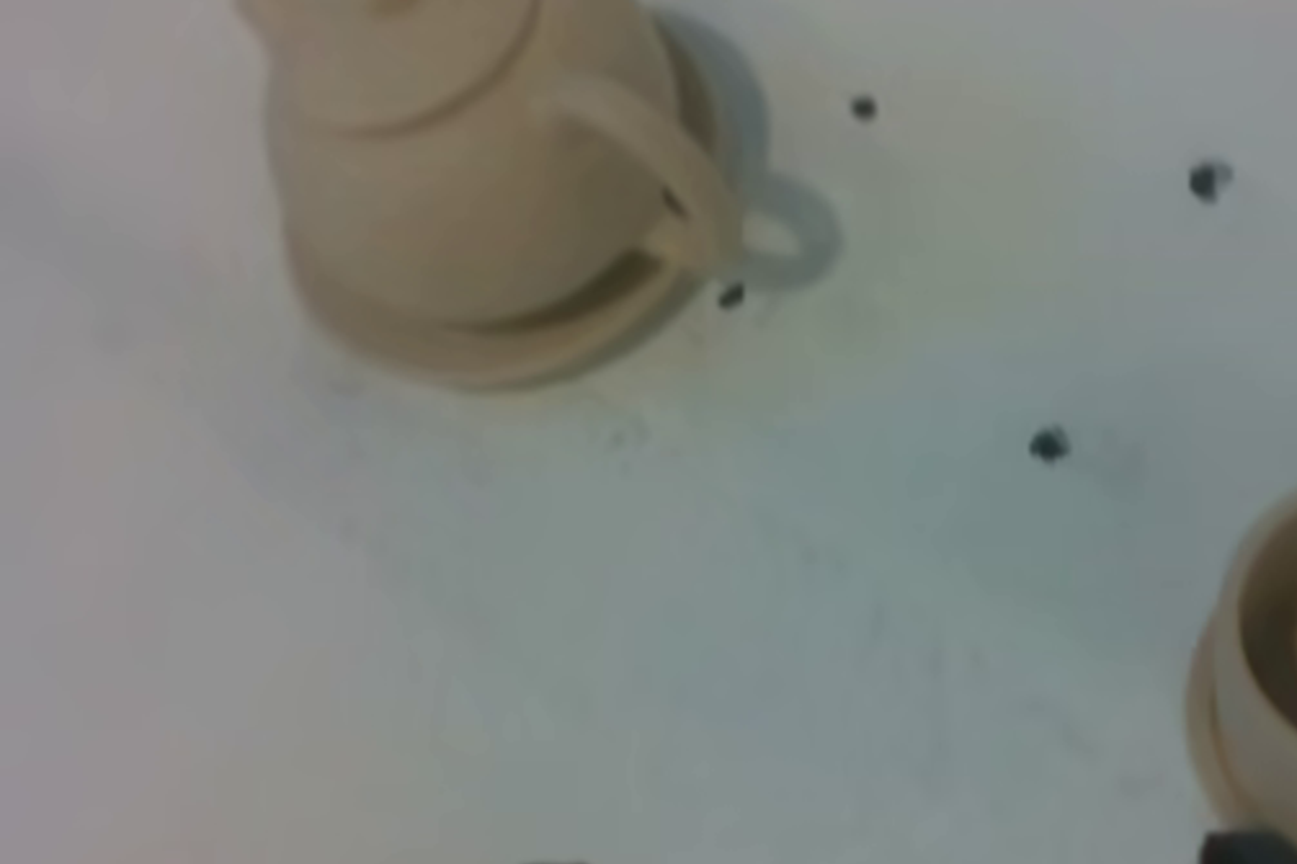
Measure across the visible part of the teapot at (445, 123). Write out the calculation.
Physical span: about 8.6 cm
Endpoints: (273, 164), (672, 70)
Apparent span = sqrt((672 - 273)^2 + (164 - 70)^2) = 410 px
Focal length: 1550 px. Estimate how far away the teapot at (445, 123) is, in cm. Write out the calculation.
Depth = focal length * physical span / apparent span = 1550 * 8.6 / 410 = 32.5 cm
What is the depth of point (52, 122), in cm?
43.2
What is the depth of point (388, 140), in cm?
30.9
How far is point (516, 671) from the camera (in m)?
0.335
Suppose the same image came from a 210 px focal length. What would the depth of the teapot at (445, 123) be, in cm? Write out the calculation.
Depth = focal length * physical span / apparent span = 210 * 8.6 / 410 = 4.4 cm
